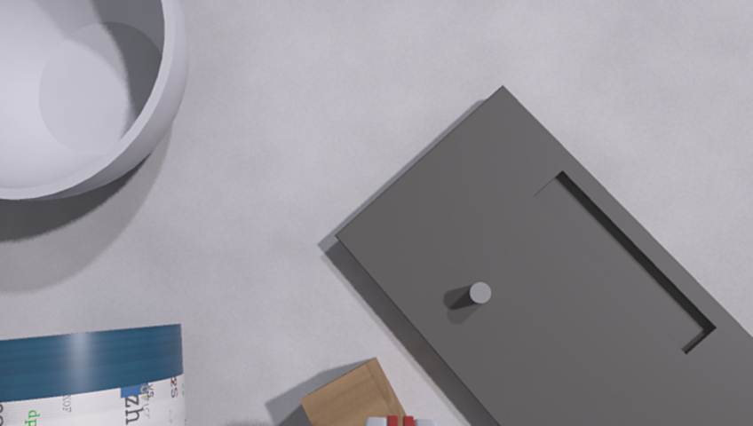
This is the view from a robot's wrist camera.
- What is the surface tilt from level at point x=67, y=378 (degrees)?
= 29
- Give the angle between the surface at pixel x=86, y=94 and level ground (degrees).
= 0
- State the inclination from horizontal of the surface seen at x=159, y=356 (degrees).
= 79
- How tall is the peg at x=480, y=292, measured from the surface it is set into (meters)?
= 0.01
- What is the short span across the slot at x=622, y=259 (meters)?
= 0.01
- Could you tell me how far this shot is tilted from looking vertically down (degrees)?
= 11
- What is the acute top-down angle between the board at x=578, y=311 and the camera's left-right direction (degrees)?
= 49
